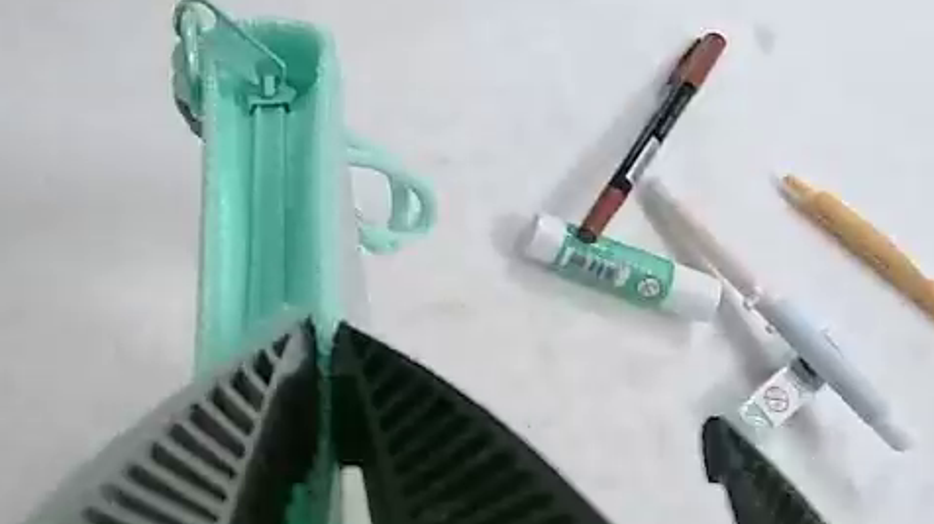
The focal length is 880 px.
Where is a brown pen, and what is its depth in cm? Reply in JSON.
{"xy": [699, 57], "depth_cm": 44.8}
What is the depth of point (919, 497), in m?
0.37
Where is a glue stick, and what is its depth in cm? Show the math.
Pixel: (648, 279)
Edge pixels: (530, 237), (718, 305)
Size in pixels = √((718 - 530)² + (305 - 237)²) = 200 px
Actual size ≈ 8.6 cm
Depth = focal length · actual size / size in pixels = 880 · 8.6 / 200 = 37.8 cm
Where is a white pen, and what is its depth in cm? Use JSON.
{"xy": [791, 322], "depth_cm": 38.7}
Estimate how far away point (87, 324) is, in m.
0.35
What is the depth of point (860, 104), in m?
0.45
